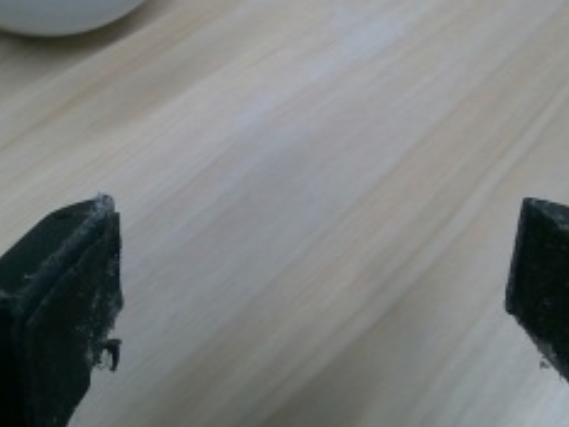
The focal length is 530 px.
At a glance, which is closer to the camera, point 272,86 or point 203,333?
point 203,333

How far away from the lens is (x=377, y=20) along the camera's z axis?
0.191 metres

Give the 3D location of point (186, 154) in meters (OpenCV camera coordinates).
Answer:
(-0.029, -0.018, 0.158)

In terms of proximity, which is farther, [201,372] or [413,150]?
[413,150]

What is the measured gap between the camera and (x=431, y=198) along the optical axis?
158 millimetres

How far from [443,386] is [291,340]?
0.128 feet

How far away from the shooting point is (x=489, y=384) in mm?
135

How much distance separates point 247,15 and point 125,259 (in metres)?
0.099

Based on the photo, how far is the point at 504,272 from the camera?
0.492ft

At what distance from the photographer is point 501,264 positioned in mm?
151

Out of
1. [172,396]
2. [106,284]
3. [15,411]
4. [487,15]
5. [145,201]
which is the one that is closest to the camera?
[15,411]

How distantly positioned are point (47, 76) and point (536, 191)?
0.157m

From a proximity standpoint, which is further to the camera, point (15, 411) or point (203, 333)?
point (203, 333)

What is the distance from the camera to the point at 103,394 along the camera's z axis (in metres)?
0.126

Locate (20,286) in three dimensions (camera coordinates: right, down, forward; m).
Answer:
(-0.033, 0.009, 0.065)

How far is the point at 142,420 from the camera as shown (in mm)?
124

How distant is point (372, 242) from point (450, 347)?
34 mm

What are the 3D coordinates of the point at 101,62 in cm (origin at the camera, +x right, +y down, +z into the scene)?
(-6.1, -5.0, 17.1)

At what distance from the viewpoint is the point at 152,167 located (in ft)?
0.507

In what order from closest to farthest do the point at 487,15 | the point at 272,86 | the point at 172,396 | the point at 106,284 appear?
1. the point at 106,284
2. the point at 172,396
3. the point at 272,86
4. the point at 487,15

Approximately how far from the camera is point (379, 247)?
15.0 centimetres

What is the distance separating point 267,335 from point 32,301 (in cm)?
7.8

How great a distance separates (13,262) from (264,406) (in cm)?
7.6
